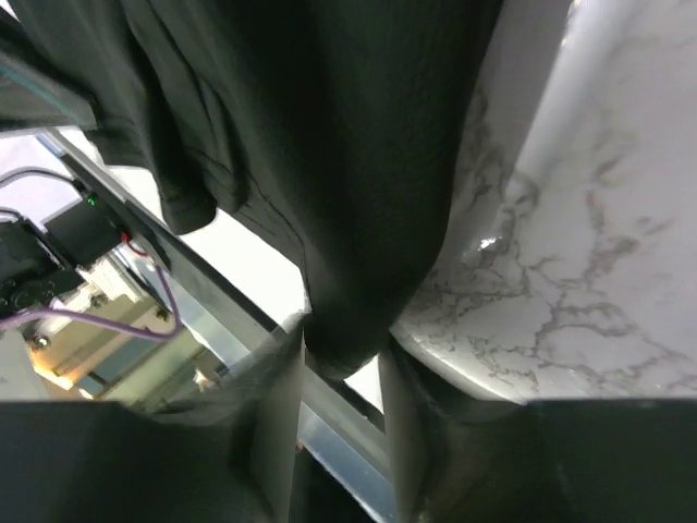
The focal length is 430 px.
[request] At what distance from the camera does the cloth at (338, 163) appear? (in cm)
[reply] ~9 cm.
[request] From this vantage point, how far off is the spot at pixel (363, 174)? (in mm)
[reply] ~85 mm.
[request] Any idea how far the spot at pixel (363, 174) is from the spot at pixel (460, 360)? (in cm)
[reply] ~7 cm.
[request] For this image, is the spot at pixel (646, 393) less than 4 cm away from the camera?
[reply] No.
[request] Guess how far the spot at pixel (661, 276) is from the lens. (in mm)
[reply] ~64 mm.
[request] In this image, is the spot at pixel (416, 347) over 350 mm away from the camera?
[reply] No.
